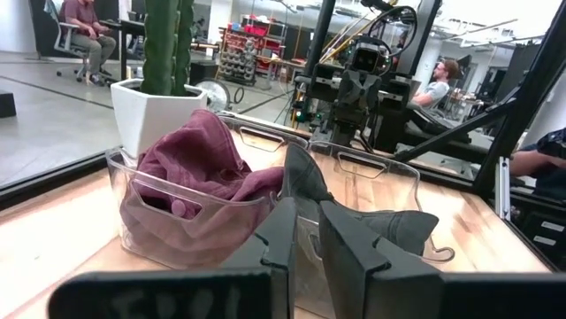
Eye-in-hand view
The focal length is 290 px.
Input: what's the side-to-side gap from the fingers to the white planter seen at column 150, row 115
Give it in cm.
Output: Something like 21.4 centimeters to the left.
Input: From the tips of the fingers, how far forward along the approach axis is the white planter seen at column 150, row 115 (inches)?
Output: About 13.0 inches.
